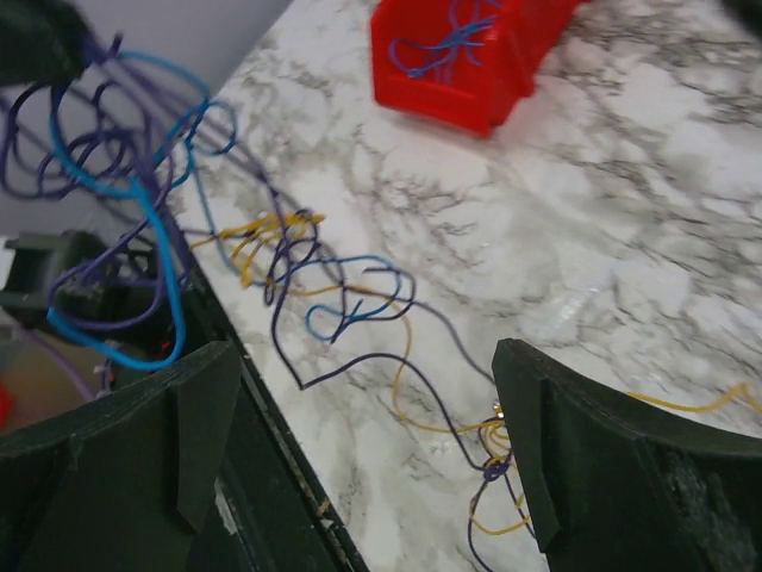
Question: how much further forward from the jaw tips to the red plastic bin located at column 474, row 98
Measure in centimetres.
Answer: 23.4 centimetres

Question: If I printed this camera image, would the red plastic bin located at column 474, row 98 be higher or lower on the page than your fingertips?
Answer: higher

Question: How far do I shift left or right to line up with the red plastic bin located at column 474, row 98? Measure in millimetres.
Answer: 72 millimetres right

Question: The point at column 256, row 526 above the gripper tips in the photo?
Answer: no

